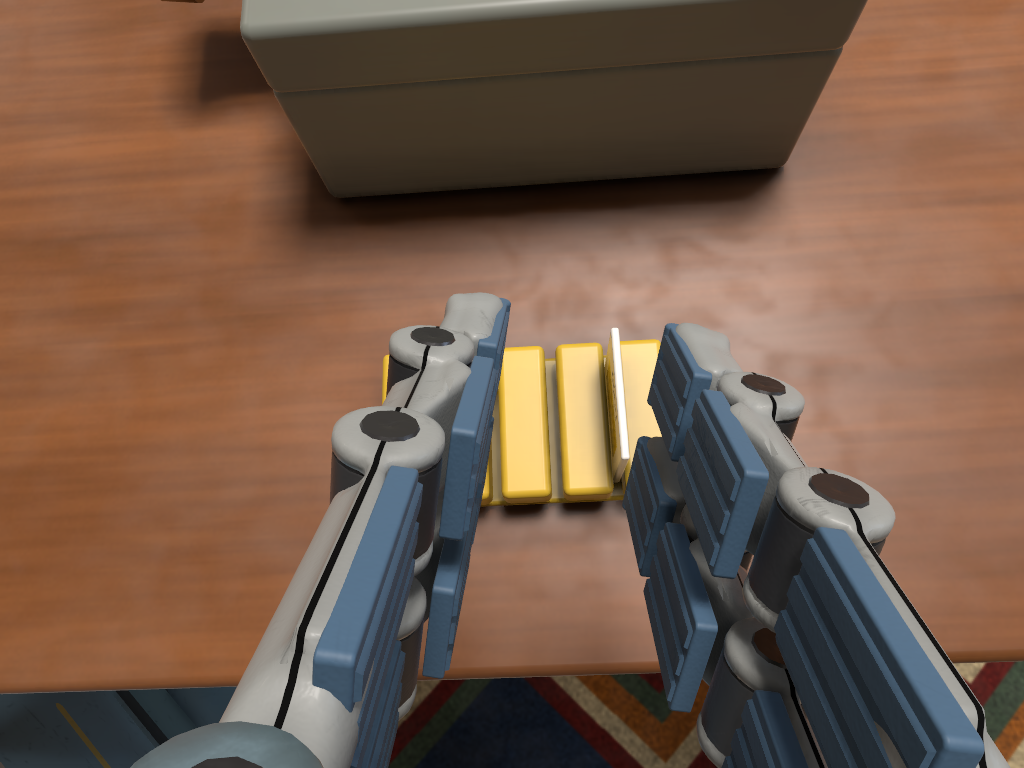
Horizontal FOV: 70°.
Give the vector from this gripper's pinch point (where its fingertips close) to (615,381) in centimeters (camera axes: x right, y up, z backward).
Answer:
(2.5, 1.5, -11.7)

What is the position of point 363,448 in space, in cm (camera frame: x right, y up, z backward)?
(-1.9, -0.8, -9.1)

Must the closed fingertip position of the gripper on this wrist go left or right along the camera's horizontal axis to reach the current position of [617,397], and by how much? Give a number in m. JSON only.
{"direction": "right", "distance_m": 0.026}

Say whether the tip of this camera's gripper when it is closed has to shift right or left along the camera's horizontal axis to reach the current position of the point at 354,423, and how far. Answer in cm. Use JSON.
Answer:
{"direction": "left", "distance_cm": 3.3}

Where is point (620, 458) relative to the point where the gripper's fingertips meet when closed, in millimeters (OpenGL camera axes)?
(26, -13, -111)

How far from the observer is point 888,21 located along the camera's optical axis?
1.200ft

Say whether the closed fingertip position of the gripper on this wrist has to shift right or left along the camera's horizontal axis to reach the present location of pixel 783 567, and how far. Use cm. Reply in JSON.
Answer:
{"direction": "right", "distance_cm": 2.4}

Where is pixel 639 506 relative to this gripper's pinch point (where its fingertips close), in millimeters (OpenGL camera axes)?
(15, -13, -9)

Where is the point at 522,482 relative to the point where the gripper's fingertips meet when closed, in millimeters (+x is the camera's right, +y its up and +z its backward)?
(-8, -25, -140)

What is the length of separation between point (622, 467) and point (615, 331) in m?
0.051

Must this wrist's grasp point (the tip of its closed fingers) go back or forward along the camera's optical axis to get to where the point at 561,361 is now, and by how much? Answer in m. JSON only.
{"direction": "forward", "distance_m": 0.154}

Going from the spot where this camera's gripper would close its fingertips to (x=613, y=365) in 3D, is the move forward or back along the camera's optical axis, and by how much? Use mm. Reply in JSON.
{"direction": "forward", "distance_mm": 119}

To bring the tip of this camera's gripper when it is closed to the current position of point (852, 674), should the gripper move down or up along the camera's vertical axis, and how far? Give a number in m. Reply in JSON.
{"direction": "down", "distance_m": 0.018}

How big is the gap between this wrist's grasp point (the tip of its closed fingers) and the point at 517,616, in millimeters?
167

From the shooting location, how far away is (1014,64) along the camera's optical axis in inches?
13.92

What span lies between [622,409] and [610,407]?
29 mm

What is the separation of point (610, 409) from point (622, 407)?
0.098 ft

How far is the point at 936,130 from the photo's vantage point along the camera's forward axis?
346mm

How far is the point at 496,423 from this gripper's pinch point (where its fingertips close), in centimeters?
16.7

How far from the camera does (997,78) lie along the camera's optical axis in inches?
13.86
